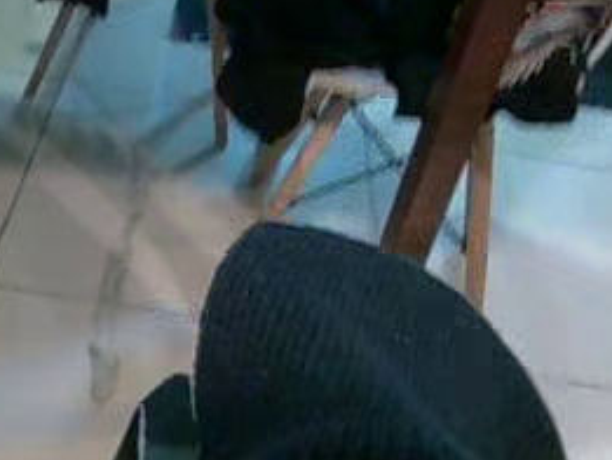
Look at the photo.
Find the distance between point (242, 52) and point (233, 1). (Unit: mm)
95
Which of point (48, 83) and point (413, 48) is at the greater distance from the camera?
point (48, 83)
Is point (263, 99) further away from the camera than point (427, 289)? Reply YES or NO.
YES.
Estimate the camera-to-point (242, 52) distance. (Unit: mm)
1077
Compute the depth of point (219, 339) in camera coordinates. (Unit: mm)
97
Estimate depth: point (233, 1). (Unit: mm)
1137
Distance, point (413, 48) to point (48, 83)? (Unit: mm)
802
